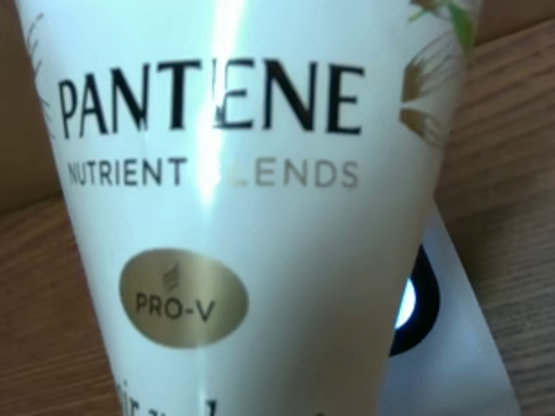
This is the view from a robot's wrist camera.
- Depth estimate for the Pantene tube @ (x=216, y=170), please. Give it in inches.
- approximately 2.1 in
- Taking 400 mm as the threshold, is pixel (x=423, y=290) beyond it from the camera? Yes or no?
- no
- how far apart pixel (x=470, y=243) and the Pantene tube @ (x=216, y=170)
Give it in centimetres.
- approximately 19.0 cm
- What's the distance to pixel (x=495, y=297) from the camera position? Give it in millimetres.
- approximately 215 mm
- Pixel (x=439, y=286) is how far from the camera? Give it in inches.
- approximately 6.3 in
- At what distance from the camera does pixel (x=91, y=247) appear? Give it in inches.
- approximately 2.4 in
